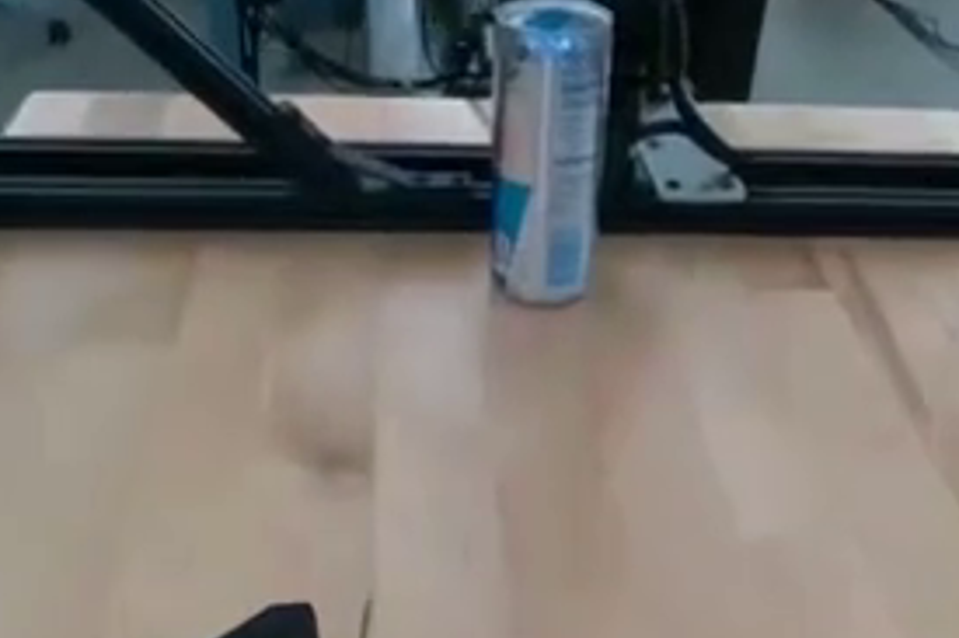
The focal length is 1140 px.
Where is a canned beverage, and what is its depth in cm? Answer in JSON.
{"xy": [552, 26], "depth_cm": 49.1}
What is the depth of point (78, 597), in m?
0.40
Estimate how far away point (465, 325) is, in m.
0.54
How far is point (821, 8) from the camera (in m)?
3.42
